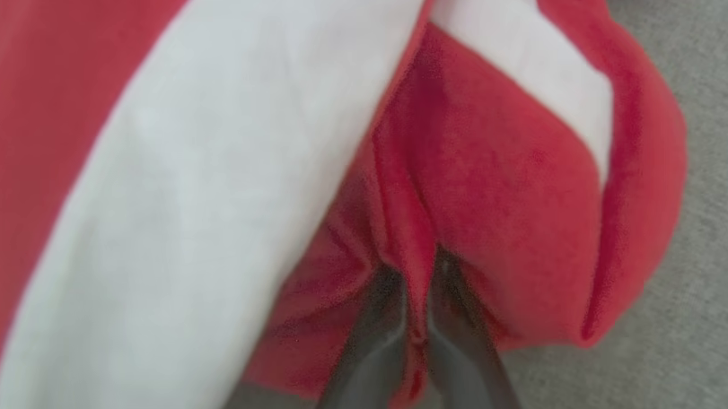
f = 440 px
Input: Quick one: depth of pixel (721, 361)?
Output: About 65 millimeters.
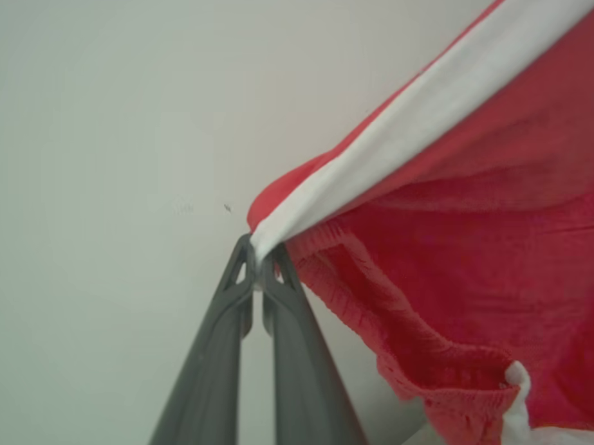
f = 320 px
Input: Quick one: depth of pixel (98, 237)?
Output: About 207 millimeters.
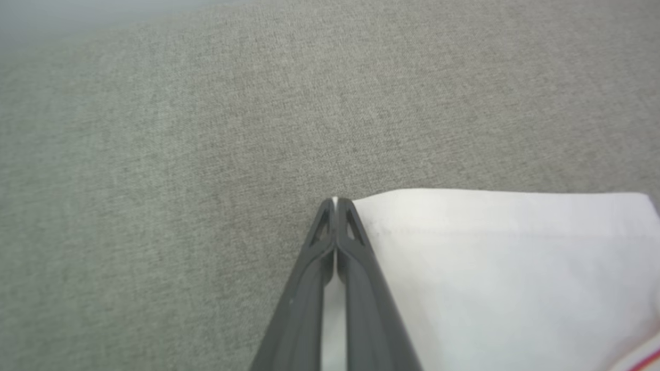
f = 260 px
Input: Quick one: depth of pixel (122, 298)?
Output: About 86 millimeters.
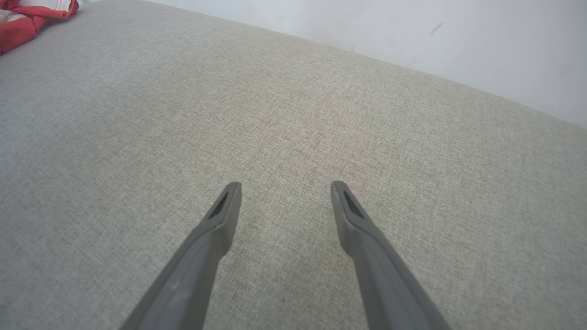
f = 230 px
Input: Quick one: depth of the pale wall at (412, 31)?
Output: About 333 millimeters.
